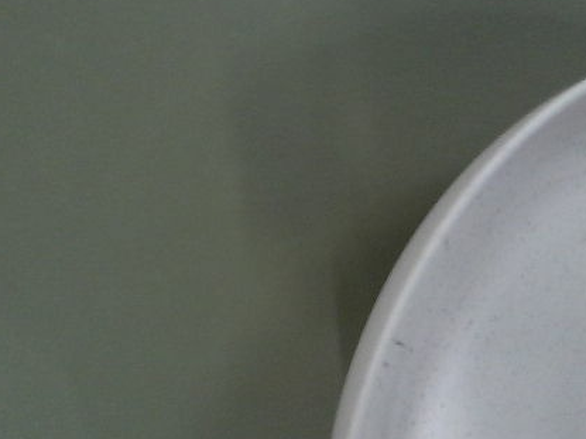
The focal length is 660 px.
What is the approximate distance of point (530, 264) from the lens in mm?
181

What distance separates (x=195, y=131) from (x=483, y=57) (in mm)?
89

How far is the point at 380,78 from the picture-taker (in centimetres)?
18.6

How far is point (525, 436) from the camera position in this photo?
7.23 inches

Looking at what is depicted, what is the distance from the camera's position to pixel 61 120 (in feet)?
0.541

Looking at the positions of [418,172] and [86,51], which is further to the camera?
[418,172]

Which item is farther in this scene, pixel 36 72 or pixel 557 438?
pixel 557 438

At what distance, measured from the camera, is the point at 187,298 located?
7.01 inches

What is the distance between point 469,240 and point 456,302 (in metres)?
0.017

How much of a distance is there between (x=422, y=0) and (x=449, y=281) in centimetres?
8.1

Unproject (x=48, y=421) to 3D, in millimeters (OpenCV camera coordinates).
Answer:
(-64, 53, 173)

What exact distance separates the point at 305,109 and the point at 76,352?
0.089 metres

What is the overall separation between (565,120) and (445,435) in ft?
0.286

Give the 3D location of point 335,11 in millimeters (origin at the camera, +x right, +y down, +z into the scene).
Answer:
(12, -58, 180)

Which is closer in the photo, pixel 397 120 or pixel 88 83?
pixel 88 83

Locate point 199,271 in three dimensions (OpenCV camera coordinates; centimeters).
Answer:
(-2.5, 1.4, 17.9)

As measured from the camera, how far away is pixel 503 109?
0.655 ft

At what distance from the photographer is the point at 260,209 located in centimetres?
18.1

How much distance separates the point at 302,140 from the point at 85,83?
0.060m

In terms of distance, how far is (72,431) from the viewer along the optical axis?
0.173m

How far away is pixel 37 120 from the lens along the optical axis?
0.536 feet
